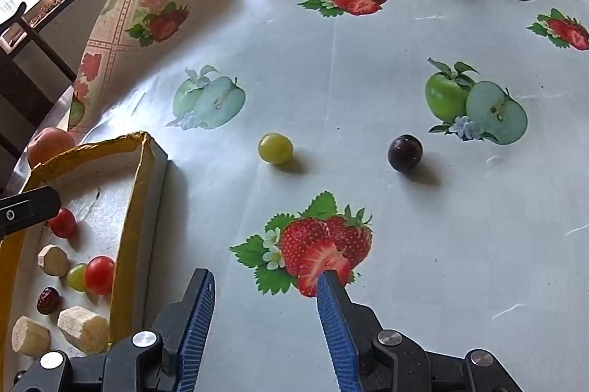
In the camera's view, should the gripper head right or left to get from the green grape at (275,148) to the dark grape at (405,153)?
[a] right [b] left
[a] right
Should I tell a person facing the camera to turn to their right from the dark grape at (405,153) to find the green grape at (275,148)?
[a] yes [b] no
[a] yes
